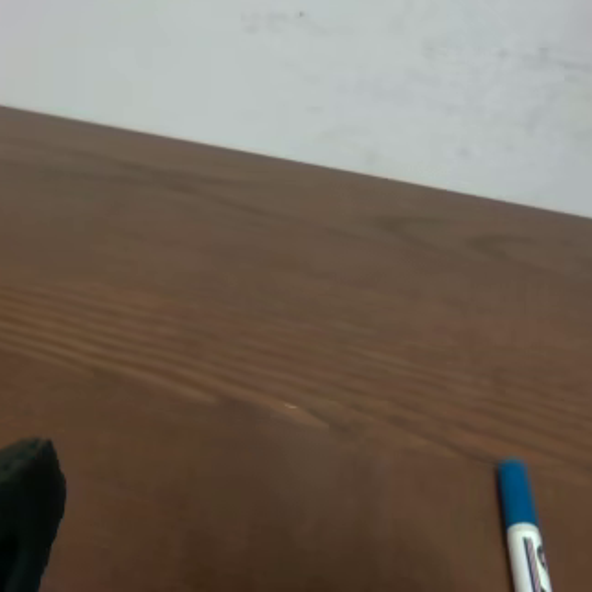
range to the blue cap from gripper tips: 21.7 centimeters
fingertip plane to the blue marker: 10.4 centimeters
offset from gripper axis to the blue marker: right 8.4 centimeters, down 15.5 centimeters
